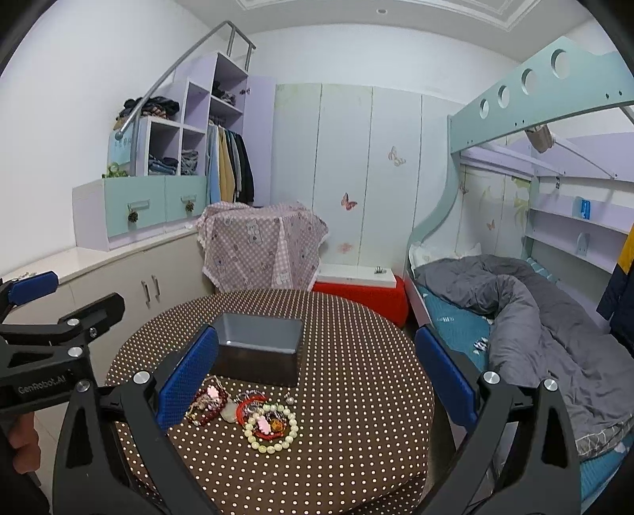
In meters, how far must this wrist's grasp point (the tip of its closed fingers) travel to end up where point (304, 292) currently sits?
0.51

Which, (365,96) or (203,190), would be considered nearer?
(203,190)

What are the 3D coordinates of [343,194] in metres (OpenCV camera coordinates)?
(0.209, -0.480, 1.789)

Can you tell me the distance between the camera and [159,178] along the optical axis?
940 millimetres

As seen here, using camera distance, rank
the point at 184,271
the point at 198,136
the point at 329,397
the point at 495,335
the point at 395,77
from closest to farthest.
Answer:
the point at 329,397 < the point at 495,335 < the point at 184,271 < the point at 198,136 < the point at 395,77

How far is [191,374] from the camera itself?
0.08 meters

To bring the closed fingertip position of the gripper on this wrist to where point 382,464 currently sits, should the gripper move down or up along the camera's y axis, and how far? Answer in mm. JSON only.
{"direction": "down", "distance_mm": 195}

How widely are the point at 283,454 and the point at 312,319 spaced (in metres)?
0.32

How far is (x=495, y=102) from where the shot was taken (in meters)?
0.79

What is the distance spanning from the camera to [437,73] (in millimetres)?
1380

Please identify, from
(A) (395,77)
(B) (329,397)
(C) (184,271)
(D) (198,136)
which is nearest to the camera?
(B) (329,397)

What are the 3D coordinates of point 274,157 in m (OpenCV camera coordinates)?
(-0.319, -0.788, 1.778)

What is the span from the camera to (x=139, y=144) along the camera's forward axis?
80.8 cm

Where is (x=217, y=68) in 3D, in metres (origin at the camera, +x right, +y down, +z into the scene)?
(-0.699, -1.353, 1.253)

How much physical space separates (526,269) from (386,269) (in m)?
1.07

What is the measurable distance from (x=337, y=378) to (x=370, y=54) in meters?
2.17

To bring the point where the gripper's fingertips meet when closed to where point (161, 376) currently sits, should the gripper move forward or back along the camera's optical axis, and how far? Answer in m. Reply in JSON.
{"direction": "back", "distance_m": 0.063}

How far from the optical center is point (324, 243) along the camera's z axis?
1.91 m

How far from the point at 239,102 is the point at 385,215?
1463 mm

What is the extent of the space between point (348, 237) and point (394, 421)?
1.66m

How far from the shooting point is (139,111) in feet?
2.40

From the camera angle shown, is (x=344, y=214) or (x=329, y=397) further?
(x=344, y=214)

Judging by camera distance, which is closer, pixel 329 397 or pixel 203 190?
pixel 329 397

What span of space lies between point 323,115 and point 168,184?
124.2cm

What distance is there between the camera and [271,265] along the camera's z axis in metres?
1.21

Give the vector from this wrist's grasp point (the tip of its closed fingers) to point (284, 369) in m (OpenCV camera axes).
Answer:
(-0.044, 0.115, 0.179)

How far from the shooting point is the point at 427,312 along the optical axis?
3.854ft
